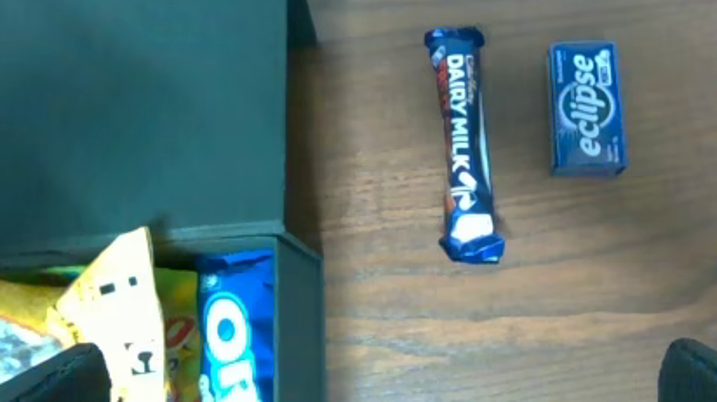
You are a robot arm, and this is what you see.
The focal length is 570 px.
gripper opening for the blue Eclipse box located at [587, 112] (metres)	0.038
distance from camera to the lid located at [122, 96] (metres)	0.299
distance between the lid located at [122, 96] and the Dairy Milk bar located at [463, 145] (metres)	0.186
